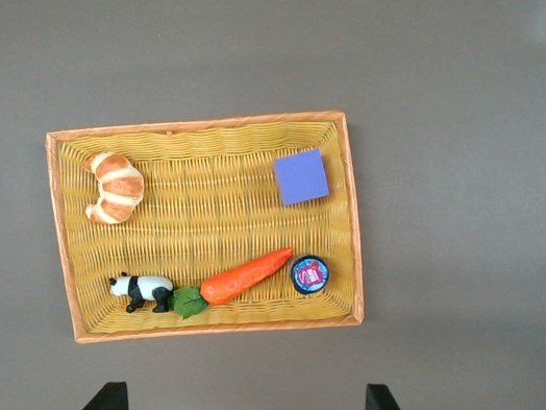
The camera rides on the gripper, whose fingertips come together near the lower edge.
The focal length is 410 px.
**Question:** Homework: in the wrist camera image, how far above or below the gripper axis is the basket @ [212, 214]?
**Answer:** Up: 8.3 cm.

**Question:** Homework: in the wrist camera image, how far above or below the gripper axis is the blue block @ [300, 172]?
**Answer:** Up: 13.6 cm.

**Question:** Find the depth of the blue block @ [300, 172].
**Answer:** 52.2 cm.

